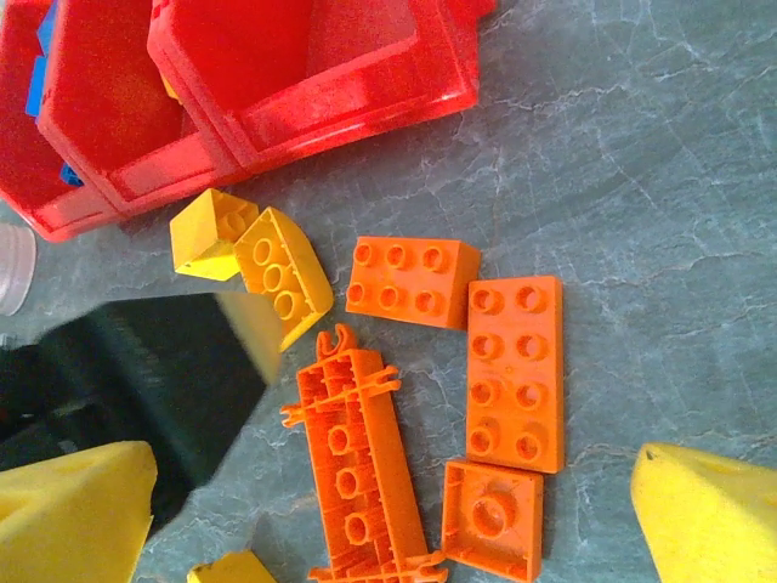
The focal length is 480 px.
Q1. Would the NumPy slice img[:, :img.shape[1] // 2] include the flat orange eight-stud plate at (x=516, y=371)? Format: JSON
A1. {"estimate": "no"}

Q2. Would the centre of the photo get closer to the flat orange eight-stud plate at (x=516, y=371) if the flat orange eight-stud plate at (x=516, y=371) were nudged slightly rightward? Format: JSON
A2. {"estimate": "no"}

